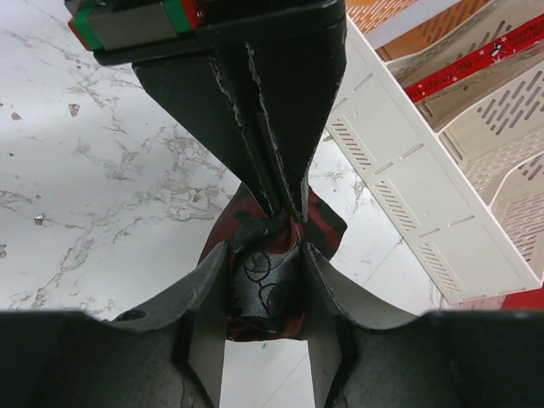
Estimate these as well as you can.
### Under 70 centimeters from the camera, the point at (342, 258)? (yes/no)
yes

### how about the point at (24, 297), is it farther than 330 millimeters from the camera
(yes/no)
no

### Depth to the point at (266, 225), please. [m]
It's 0.130 meters away.

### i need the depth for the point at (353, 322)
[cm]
I'd estimate 6.4 centimeters.

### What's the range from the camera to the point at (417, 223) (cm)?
Looks like 34.1 centimeters.

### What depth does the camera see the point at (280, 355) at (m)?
The point at (280, 355) sits about 0.234 meters away.

